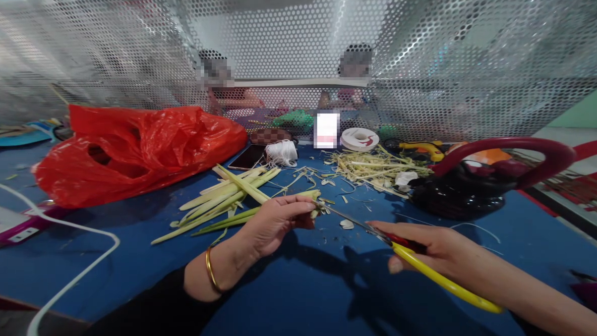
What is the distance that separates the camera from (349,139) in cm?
47.8

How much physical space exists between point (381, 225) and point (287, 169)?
0.290 meters

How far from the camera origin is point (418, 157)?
0.476m

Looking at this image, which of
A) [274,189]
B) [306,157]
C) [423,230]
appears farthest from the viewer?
[306,157]

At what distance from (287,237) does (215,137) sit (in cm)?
36.1

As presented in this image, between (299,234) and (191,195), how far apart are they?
0.281 m

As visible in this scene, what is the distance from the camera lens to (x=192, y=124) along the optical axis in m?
0.319

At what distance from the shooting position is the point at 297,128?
591 millimetres

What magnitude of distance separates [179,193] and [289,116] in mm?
504

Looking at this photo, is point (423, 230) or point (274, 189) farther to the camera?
point (274, 189)

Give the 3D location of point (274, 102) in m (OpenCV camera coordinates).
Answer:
(-0.156, -0.573, 1.002)

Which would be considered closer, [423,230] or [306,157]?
[423,230]

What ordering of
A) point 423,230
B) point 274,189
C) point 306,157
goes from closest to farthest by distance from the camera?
point 423,230 < point 274,189 < point 306,157

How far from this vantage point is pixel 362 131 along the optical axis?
50.4 cm

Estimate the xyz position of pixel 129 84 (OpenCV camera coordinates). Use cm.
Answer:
(-129.0, -84.1, 113.0)

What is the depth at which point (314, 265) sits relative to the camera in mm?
245

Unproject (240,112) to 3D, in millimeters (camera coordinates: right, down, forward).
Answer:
(-344, -434, 894)

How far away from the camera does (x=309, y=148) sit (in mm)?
560

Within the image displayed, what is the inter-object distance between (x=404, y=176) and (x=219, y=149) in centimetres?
47.3

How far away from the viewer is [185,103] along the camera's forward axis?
1.184 metres

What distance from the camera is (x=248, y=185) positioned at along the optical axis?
1.153ft

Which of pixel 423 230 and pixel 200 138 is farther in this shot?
pixel 200 138

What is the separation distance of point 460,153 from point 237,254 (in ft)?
1.200
